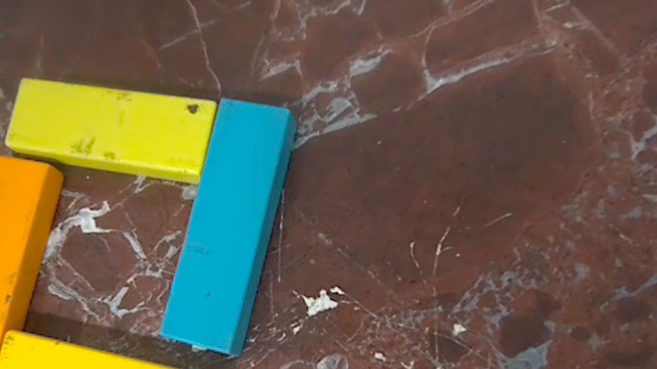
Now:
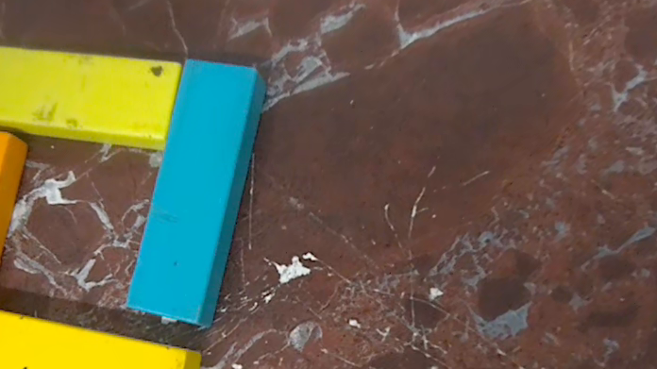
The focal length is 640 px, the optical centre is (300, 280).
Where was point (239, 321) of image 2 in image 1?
[267, 351]
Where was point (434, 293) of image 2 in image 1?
[458, 330]
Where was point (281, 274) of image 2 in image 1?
[309, 306]
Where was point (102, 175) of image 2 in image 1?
[136, 205]
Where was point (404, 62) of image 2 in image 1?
[430, 106]
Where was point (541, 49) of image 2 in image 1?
[562, 98]
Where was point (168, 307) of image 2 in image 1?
[200, 336]
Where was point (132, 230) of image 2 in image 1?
[165, 260]
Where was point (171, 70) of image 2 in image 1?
[206, 108]
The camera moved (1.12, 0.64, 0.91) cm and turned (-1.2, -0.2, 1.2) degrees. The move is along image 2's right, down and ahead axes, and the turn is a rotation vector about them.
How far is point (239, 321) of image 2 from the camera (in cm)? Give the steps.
In image 1: (267, 351)
Lens distortion: small
With the camera's turn undone = (267, 351) rotated by (1.2, 0.2, -1.2) degrees = (271, 338)
Parallax in x = 271 − 239 = 32 px
Pixels from centre = 271 − 300 = -29 px
Depth = (focal length × move right − pixels from centre × move ahead) ÷ parallax = (640 × 1.12 − (-29) × 0.91) ÷ 32 = (716.8 − (-26.39)) ÷ 32 = 743.19 ÷ 32 = 23.2 cm
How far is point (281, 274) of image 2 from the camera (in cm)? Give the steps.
In image 1: (309, 306)
Lens distortion: small
With the camera's turn undone = (309, 306) rotated by (1.2, 0.2, -1.2) degrees = (312, 292)
Parallax in x = 312 − 281 = 31 px
Pixels from centre = 312 − 300 = 12 px
Depth = (focal length × move right − pixels from centre × move ahead) ÷ parallax = (640 × 1.12 − 12 × 0.91) ÷ 31 = (716.8 − 10.92) ÷ 31 = 705.88 ÷ 31 = 22.8 cm
